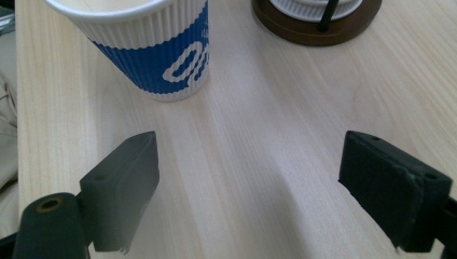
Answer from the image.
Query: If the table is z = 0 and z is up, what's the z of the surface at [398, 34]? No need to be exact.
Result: 0 centimeters
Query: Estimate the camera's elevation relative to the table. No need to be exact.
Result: 15 centimeters
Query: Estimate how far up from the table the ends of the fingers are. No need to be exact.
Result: 5 centimeters
